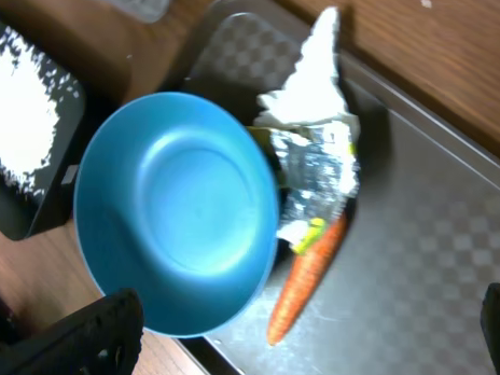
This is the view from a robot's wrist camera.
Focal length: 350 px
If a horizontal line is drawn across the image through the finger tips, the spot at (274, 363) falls below it.
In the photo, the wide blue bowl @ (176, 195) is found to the left of the gripper.
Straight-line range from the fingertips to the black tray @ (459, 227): 8.1 inches.
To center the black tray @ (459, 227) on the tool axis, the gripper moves 4.6 inches right and 2.6 inches down.
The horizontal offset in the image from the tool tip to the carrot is 0.2 inches right.
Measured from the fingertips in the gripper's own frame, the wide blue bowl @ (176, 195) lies 4.8 inches left, 2.9 inches down and 8.9 inches forward.
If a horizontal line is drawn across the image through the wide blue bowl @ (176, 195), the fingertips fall below it.
